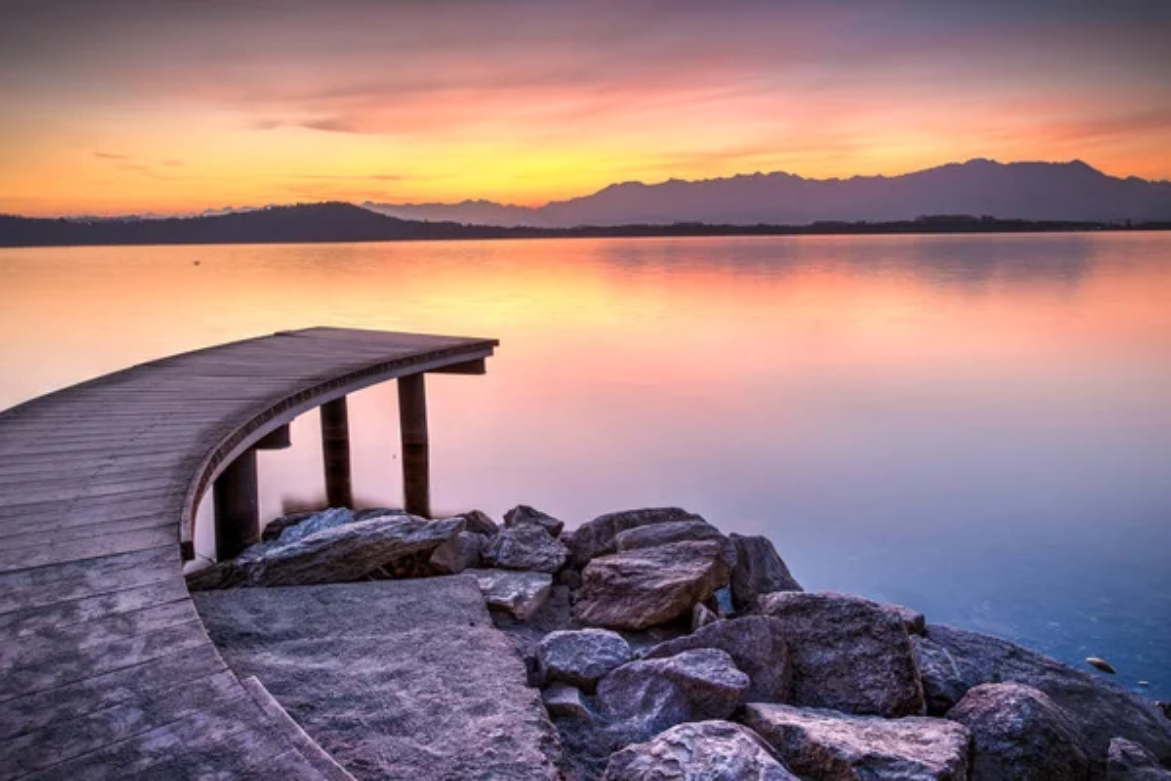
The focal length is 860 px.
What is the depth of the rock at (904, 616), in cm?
579.3
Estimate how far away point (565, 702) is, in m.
4.102
